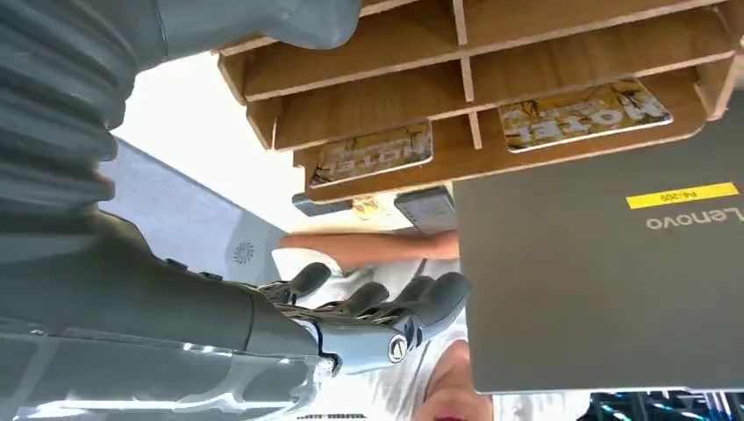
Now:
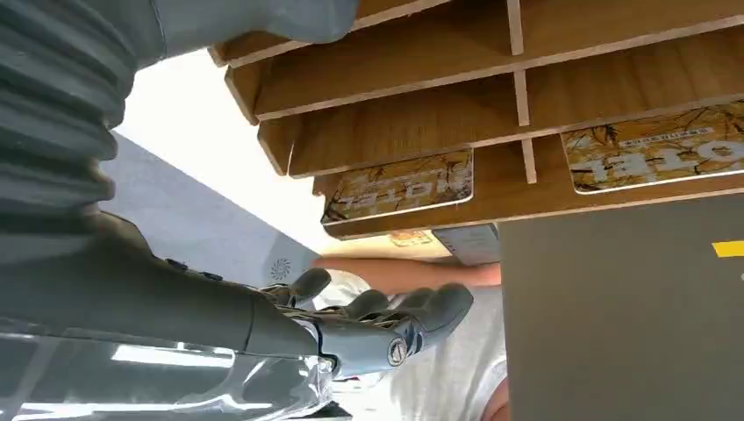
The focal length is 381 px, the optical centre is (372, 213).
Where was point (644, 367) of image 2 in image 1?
[573, 300]
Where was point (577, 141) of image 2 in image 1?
[510, 113]
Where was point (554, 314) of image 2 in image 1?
[502, 265]
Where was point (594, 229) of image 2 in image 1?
[534, 192]
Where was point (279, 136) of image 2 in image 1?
[264, 115]
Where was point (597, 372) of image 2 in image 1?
[537, 308]
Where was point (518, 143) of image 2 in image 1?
[466, 116]
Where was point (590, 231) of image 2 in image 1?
[531, 194]
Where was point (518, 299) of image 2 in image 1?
[473, 255]
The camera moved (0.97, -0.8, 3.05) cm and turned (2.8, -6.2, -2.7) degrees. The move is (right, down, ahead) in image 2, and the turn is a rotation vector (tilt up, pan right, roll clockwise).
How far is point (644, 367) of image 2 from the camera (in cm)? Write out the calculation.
Same point in image 1: (573, 300)
Lens distortion: small
Without the rotation = (573, 300) rotated by (-2.8, 6.2, 2.7) degrees = (627, 338)
Shift in y = 338 − 367 = -29 px
Pixels from centre = 338 − 213 = 125 px
Depth = (focal length × move down − pixels from centre × move ahead) / shift = (381 × (-0.8) − 125 × 3.05) / (-29) = (-304.8 − 381.25) / (-29) = -686.05 / (-29) = 23.7 cm
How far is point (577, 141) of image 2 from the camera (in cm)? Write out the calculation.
Same point in image 1: (510, 113)
Lens distortion: small
Without the rotation = (510, 113) rotated by (-2.8, 6.2, 2.7) degrees = (561, 136)
Shift in x = 561 − 577 = -16 px
Pixels from centre = 561 − 372 = 189 px
Depth = (focal length × move right − pixels from centre × move ahead) / shift = (381 × 0.97 − 189 × 3.05) / (-16) = (369.57 − 576.45) / (-16) = -206.88 / (-16) = 12.9 cm
